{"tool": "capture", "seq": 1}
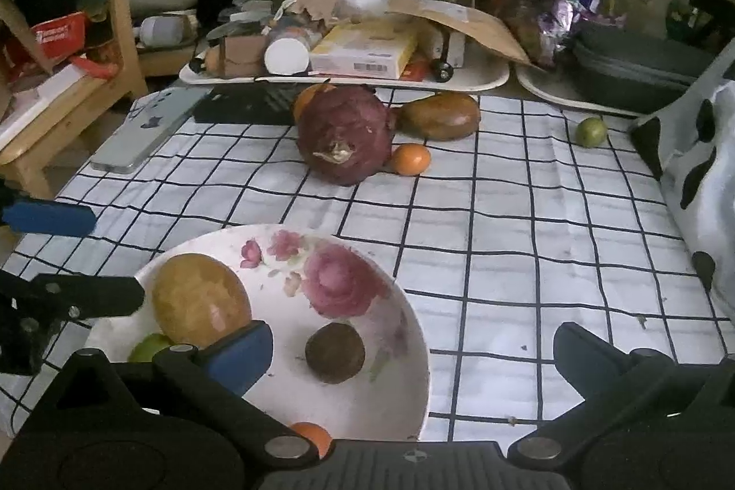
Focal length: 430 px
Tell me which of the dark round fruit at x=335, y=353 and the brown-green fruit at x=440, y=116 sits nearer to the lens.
dark round fruit
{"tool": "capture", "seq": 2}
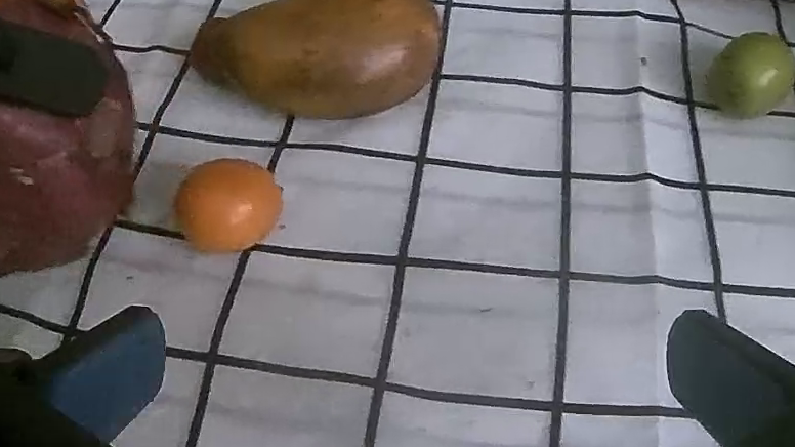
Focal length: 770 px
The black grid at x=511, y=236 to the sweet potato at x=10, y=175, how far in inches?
5.6
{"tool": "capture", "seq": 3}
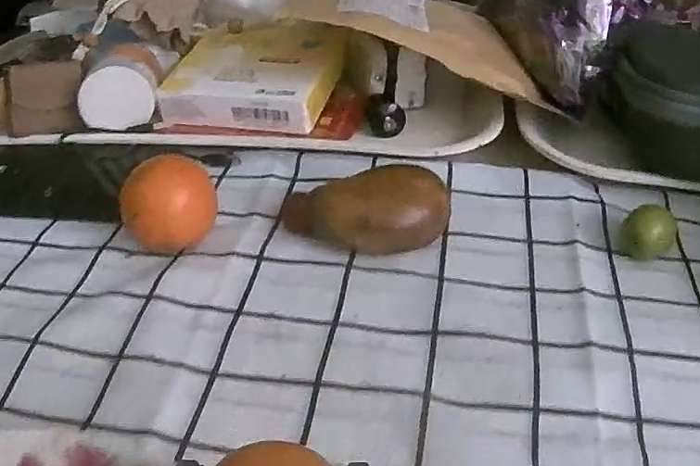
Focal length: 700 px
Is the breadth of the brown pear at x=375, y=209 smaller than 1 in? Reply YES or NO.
NO
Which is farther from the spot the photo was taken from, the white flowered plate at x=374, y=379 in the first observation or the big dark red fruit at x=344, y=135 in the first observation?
big dark red fruit
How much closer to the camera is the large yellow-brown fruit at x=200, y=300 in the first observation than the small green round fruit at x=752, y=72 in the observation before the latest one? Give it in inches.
1.8
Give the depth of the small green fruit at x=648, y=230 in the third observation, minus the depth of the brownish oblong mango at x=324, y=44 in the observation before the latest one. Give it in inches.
3.3
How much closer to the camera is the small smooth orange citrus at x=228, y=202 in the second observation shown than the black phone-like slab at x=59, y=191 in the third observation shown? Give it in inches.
8.2
